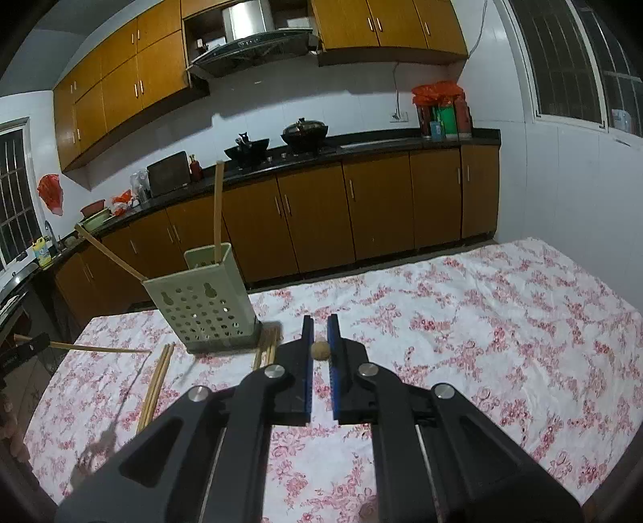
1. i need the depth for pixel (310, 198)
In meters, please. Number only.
1.408
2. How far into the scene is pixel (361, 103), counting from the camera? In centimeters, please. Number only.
163.3
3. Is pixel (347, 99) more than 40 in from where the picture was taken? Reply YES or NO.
YES.
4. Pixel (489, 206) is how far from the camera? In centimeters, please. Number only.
148.4
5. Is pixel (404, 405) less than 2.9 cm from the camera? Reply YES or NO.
NO.
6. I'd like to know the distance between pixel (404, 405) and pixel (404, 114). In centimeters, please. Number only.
214.9
